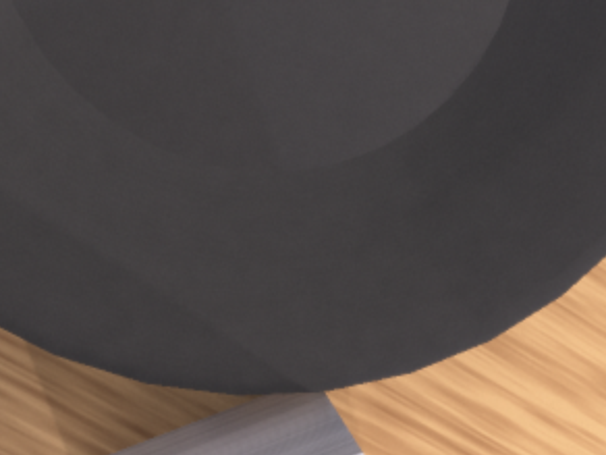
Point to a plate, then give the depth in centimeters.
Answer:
(235, 23), 17.0 centimeters

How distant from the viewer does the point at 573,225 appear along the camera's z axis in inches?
6.41

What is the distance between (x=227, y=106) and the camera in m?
0.17

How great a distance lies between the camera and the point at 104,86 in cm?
16.7

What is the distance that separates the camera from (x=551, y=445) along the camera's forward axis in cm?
18.7

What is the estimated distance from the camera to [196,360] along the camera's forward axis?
0.505 ft
